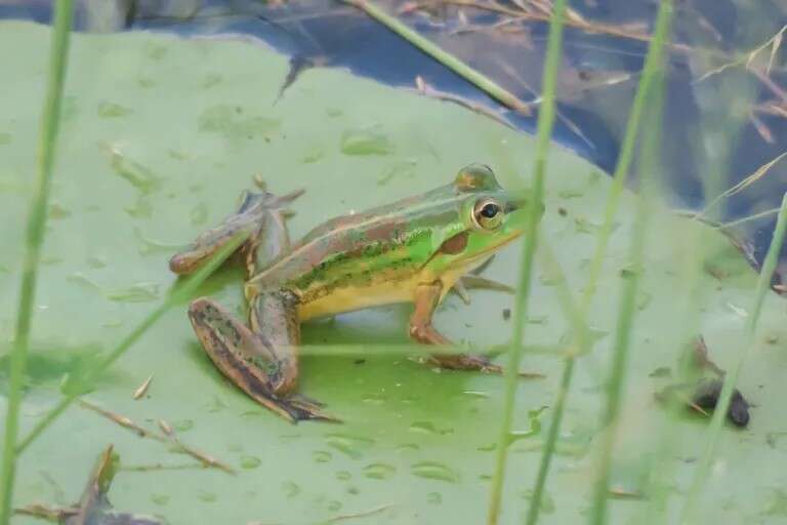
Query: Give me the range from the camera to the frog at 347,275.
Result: 345 millimetres.
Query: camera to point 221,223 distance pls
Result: 353 millimetres.
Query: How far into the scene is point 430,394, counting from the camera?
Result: 319 millimetres.
